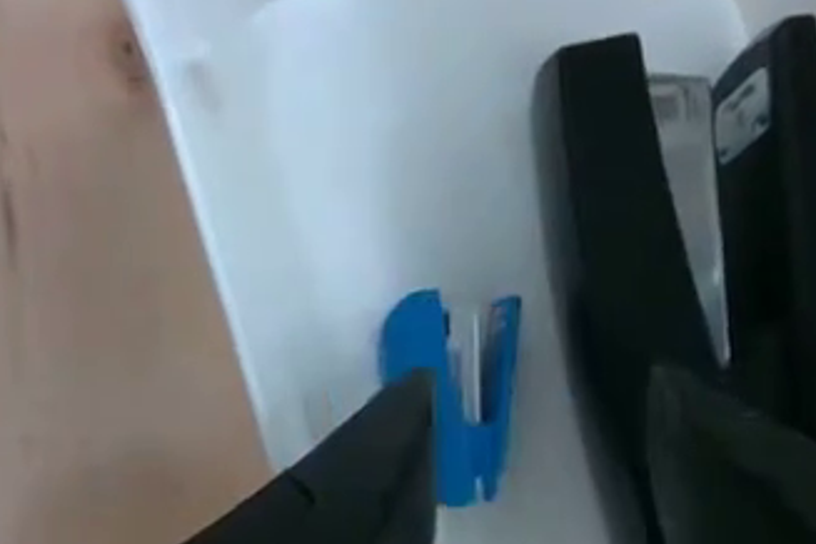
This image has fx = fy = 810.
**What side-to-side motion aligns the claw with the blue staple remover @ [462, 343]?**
left: 0.6 inches

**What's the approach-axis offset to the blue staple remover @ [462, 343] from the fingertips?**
roughly 1.6 inches

